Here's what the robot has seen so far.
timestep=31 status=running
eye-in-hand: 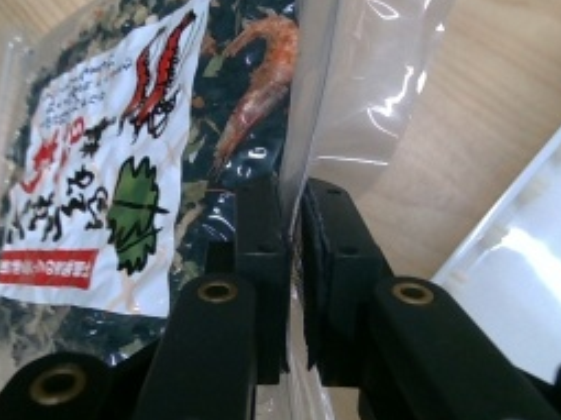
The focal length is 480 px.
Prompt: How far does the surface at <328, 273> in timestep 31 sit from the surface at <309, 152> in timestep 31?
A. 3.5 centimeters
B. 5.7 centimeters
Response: A

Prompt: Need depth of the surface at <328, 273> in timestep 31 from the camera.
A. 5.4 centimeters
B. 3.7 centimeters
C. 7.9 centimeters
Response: C

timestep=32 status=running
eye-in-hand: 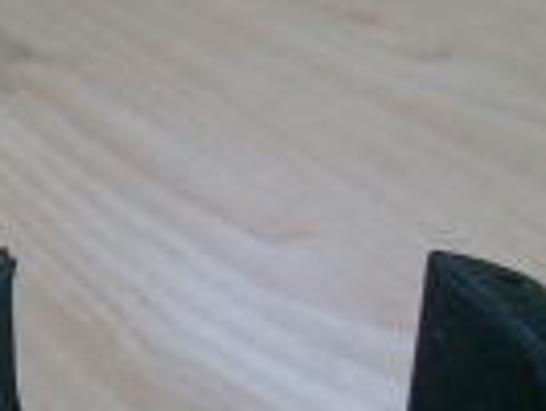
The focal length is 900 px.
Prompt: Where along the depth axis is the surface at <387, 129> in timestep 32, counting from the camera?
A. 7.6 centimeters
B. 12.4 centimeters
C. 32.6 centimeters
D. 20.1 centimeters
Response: C

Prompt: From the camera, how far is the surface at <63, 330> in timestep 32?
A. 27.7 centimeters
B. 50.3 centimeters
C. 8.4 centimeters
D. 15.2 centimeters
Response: A

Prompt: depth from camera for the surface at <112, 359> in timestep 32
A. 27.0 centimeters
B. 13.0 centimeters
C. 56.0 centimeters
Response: A

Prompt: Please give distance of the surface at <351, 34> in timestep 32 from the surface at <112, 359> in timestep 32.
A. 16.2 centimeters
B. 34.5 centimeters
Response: A

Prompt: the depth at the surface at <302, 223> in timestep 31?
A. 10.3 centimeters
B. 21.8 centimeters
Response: A

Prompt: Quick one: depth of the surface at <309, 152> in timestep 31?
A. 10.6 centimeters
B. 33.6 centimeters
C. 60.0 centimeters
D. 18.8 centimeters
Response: A

